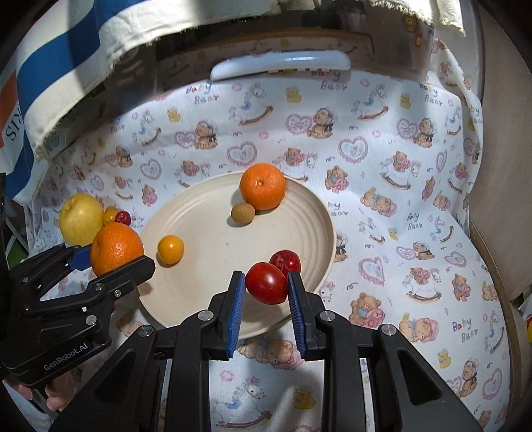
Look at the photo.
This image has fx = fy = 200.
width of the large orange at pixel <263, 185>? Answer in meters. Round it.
0.05 m
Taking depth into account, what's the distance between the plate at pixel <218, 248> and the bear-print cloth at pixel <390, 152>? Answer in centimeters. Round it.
22 cm
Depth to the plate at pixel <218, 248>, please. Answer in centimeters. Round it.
20 cm
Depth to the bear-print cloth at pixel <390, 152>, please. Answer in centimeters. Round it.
19 cm
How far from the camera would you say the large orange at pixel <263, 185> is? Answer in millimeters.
203 mm
